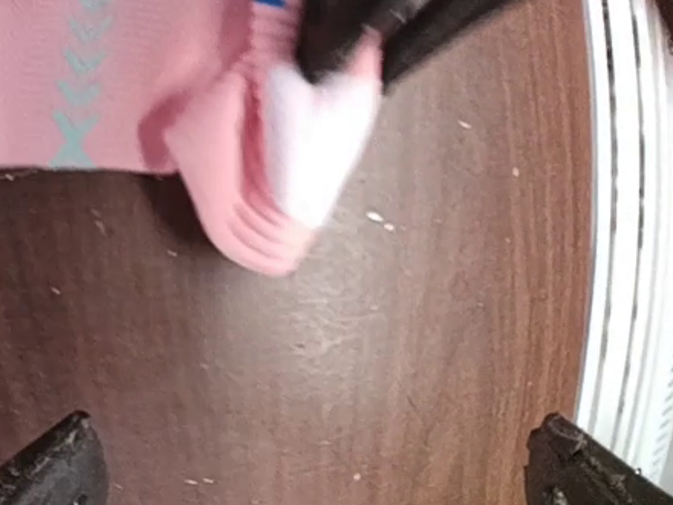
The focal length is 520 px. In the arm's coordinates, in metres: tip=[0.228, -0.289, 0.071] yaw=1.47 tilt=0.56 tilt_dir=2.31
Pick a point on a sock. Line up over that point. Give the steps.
Sock: at (17, 14)
Going straight down, the gripper lands at: (234, 347)
Error right in the image ≈ -0.064 m
Error up in the image ≈ 0.098 m
Image right, in the arm's axes = (cos(yaw), sin(yaw)) = (cos(1.47), sin(1.47)) = (0.101, 0.995)
Image up, in the arm's axes = (-sin(yaw), cos(yaw)) = (-0.995, 0.101)
Move = error right × image right + error up × image up = -0.064 × (0.101, 0.995) + 0.098 × (-0.995, 0.101) = (-0.104, -0.054) m
Goal = tip + move = (0.228, -0.289) + (-0.104, -0.054) = (0.124, -0.343) m
Distance to move = √((-0.104)² + (-0.054)²) = 0.117 m
Already lined up (within 0.02 m)? 0.117 ≥ 0.02, so no
